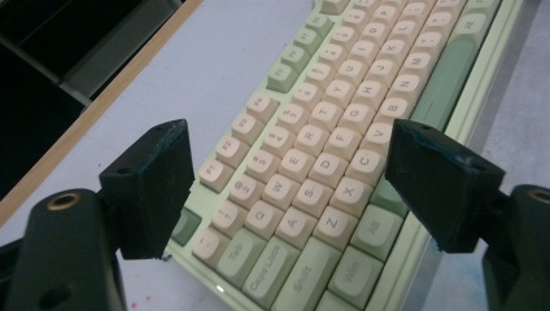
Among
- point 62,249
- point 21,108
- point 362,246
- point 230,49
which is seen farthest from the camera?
point 21,108

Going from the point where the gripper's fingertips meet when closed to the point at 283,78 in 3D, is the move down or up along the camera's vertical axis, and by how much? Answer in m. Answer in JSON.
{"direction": "up", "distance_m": 0.051}

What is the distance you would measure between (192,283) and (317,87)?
0.507 ft

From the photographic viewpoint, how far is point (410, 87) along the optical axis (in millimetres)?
164

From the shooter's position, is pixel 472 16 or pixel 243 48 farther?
pixel 243 48

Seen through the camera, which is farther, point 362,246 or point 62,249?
point 362,246

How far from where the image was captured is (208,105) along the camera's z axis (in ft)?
0.924

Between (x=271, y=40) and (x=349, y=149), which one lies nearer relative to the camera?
(x=349, y=149)

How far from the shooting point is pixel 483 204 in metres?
0.072

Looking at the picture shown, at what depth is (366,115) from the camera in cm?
16.6

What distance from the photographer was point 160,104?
1.038 feet

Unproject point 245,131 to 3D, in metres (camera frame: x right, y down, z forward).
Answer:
(-0.020, -0.016, 0.186)

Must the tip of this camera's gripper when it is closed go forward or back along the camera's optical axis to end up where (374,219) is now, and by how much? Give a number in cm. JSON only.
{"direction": "forward", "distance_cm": 2.7}

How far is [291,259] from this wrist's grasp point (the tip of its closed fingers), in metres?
0.066

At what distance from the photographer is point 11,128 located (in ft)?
4.216

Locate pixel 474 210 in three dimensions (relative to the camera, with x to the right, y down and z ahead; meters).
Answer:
(0.052, 0.014, 0.073)

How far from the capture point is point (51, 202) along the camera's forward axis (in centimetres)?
6.9

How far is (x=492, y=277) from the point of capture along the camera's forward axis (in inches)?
2.58

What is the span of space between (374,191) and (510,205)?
3.09 inches

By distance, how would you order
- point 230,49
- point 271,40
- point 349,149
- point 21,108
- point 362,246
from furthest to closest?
point 21,108
point 230,49
point 271,40
point 349,149
point 362,246

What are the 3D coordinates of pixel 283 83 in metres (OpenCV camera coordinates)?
(0.006, -0.052, 0.200)

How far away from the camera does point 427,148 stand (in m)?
0.084

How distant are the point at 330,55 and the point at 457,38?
0.078 m

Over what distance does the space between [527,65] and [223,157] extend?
20.0cm

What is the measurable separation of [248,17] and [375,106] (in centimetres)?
24.1

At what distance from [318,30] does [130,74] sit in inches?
12.81

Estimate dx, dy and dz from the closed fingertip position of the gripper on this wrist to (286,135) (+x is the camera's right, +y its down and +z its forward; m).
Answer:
(0.002, -0.008, 0.069)
